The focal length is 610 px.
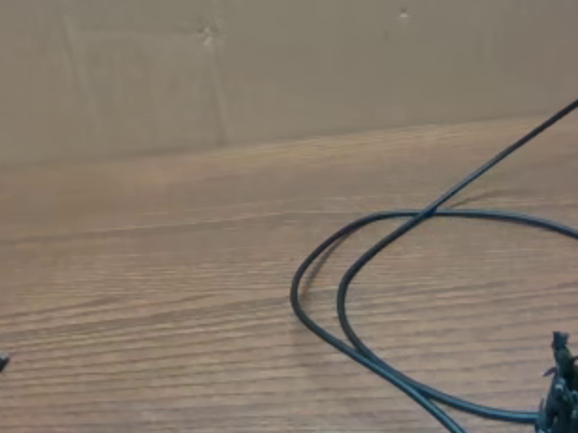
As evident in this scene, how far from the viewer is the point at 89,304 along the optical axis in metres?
0.439

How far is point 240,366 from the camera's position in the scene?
1.200 feet

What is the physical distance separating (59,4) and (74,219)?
22.5 cm

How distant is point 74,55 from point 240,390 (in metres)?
0.430

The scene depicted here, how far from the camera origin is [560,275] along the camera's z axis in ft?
1.300

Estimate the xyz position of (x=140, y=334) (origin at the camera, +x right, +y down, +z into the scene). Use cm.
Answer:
(-9.8, 7.7, 40.2)

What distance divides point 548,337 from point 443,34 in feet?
1.073

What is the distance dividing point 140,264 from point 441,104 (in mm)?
334

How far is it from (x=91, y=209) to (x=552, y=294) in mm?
395

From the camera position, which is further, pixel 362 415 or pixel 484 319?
pixel 484 319

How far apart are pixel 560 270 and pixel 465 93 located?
253 mm

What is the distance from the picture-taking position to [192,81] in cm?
62.2

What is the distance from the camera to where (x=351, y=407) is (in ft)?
1.076

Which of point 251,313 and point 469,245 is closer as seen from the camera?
point 251,313

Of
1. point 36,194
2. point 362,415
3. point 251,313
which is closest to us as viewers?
point 362,415

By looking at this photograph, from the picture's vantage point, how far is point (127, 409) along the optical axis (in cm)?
34.8

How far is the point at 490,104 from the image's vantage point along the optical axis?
604 millimetres

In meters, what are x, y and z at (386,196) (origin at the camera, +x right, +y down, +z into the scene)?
(0.079, -0.017, 0.508)

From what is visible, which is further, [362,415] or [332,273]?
[332,273]

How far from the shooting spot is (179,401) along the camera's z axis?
347 mm

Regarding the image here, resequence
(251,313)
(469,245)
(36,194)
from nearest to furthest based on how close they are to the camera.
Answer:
(251,313) < (469,245) < (36,194)

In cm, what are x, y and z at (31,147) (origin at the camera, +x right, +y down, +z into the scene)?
(-29.7, -7.9, 68.0)

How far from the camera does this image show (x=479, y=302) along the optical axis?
386 millimetres
